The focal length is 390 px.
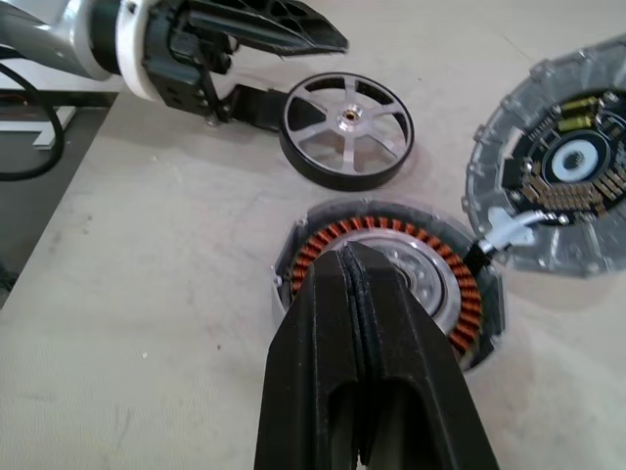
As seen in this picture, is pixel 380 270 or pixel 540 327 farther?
pixel 540 327

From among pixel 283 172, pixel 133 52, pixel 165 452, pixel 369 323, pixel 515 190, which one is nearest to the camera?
pixel 369 323

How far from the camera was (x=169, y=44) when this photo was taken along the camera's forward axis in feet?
0.629

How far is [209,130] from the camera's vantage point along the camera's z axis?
0.257 m

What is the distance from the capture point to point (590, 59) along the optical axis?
0.136m

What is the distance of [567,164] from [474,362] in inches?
3.18

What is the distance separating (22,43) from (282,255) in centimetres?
18.6

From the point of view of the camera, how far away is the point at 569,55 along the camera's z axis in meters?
0.142

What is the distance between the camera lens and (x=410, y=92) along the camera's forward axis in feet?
1.030

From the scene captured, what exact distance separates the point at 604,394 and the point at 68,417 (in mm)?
200

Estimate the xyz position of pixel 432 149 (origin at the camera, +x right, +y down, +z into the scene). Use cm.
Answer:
(8.4, -5.7, 25.8)

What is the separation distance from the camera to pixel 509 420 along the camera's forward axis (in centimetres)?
13.9

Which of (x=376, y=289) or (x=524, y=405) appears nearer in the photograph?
(x=376, y=289)

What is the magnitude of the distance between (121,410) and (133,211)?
10.5 cm

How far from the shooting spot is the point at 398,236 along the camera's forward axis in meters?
0.166

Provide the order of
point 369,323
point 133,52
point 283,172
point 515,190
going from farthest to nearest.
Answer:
point 283,172, point 133,52, point 515,190, point 369,323

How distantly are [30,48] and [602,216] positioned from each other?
27.3 centimetres

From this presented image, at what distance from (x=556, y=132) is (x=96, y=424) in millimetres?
201

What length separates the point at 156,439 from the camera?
0.130 m

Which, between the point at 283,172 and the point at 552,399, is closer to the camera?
the point at 552,399

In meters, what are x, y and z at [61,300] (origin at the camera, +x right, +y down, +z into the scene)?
(-0.108, 0.029, 0.165)

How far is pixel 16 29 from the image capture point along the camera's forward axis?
0.195 meters

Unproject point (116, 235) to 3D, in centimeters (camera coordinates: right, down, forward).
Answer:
(-9.6, 0.1, 19.1)
